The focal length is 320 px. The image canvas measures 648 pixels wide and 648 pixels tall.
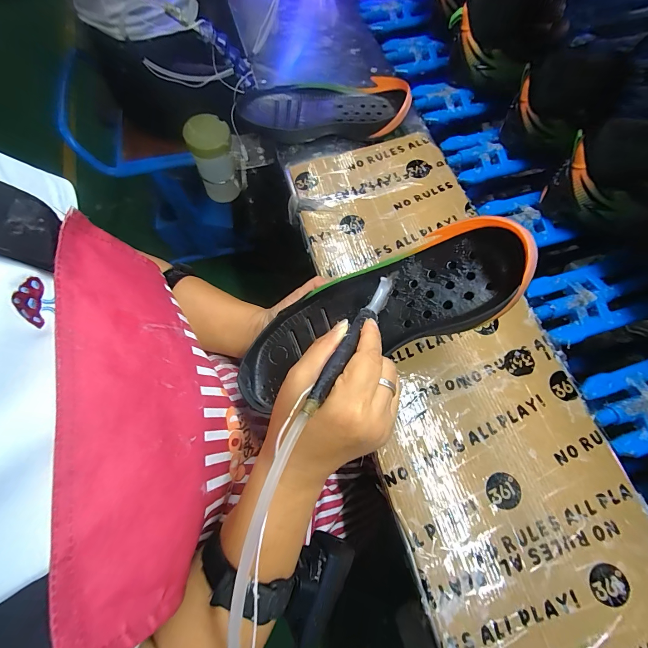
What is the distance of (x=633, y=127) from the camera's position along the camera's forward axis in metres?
0.379

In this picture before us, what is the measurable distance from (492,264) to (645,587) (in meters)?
0.330

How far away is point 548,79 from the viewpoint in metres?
0.476

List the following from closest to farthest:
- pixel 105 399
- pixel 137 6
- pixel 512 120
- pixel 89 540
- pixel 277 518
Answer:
pixel 89 540 < pixel 105 399 < pixel 277 518 < pixel 512 120 < pixel 137 6

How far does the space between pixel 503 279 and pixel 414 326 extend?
79mm

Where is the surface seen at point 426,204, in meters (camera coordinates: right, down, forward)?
(0.146, -0.170, 0.462)

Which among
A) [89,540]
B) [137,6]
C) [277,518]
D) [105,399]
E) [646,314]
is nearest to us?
[89,540]

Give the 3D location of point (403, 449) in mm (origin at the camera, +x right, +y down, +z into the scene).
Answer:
(85, 134, 346)

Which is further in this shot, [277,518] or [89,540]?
[277,518]

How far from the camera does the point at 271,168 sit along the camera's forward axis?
575mm

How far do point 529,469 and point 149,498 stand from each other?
1.144ft

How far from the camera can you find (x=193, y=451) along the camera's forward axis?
0.219 meters

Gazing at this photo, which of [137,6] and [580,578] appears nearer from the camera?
[580,578]

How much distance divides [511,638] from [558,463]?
0.161 meters

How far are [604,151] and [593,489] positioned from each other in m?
0.393

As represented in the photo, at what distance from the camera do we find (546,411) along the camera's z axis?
35.3 cm

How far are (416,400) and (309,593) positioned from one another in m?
0.204

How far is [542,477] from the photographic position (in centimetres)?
33.0

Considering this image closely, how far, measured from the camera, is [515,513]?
0.321m

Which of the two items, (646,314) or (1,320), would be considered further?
(646,314)

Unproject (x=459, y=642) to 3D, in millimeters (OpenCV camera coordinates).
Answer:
(121, 283, 287)

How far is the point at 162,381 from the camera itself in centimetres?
21.7

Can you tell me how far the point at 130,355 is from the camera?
204 mm
